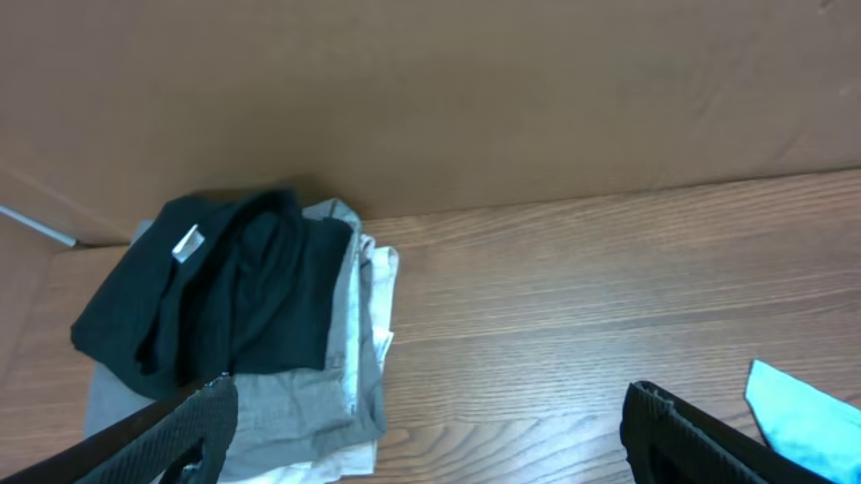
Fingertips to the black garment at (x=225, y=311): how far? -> 32.3 centimetres
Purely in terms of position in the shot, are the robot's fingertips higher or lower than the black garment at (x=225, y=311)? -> lower
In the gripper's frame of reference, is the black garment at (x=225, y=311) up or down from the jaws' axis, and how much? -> down: 14.1 centimetres
